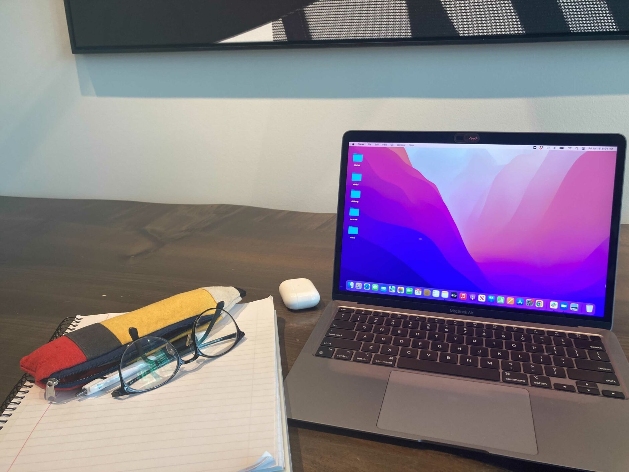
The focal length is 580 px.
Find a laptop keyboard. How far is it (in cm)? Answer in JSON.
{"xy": [473, 350], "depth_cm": 53.5}
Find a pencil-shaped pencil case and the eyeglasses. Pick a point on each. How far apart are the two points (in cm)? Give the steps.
Pencil-shaped pencil case: at (115, 336), depth ≈ 51.6 cm
Eyeglasses: at (167, 358), depth ≈ 51.0 cm
Offset across the image ≈ 5.1 cm
Depth offset = 51.6 − 51.0 = 0.6 cm
Total distance = √(offset across the image² + depth offset²) = √(5.1² + 0.6²) = 5.1 cm
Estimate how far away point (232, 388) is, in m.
0.479
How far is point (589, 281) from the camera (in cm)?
56.3
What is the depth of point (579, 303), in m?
0.565
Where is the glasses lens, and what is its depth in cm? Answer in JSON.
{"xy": [148, 363], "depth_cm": 50.2}
